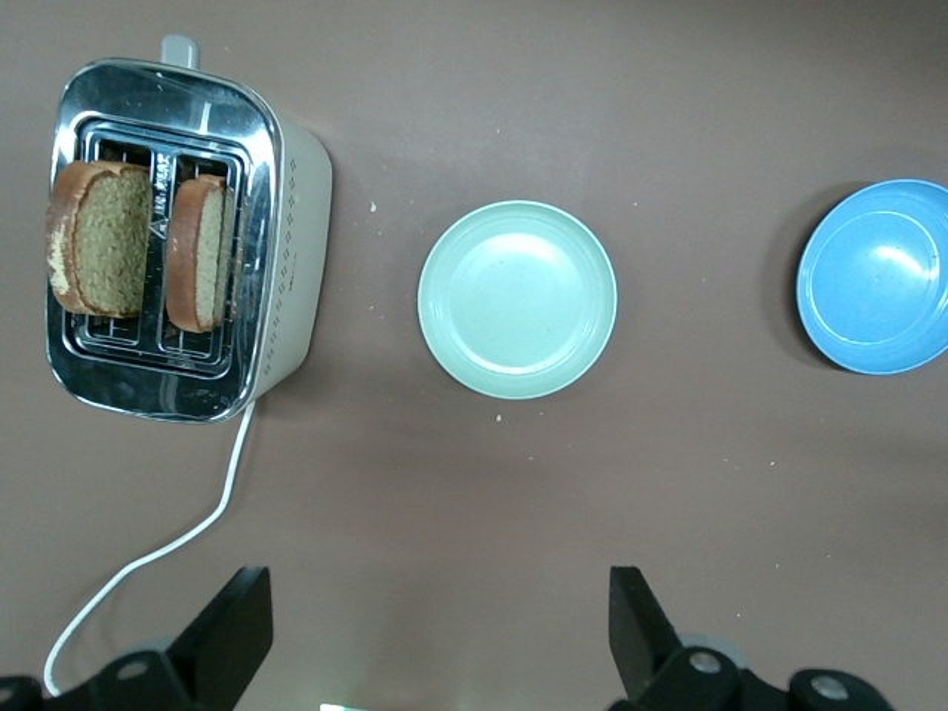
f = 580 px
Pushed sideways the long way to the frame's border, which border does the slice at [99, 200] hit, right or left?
right
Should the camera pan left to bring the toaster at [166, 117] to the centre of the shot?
yes
